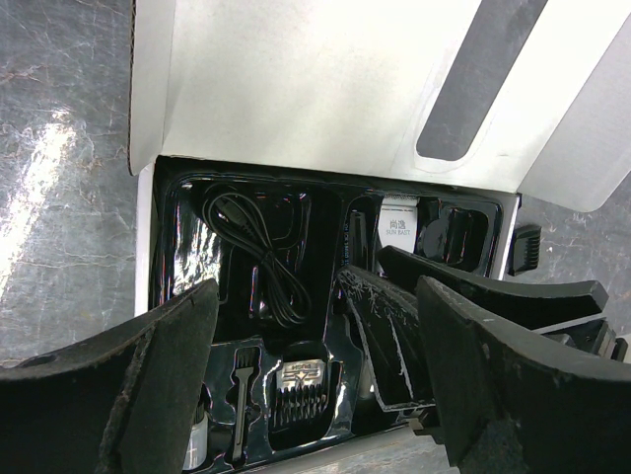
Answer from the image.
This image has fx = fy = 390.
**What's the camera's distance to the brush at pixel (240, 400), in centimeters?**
24.0 centimeters

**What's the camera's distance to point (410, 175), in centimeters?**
24.6 centimeters

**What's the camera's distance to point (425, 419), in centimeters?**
20.1 centimeters

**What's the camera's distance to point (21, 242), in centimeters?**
21.3 centimeters

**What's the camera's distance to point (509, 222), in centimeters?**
30.7 centimeters

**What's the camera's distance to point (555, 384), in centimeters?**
6.1 centimeters

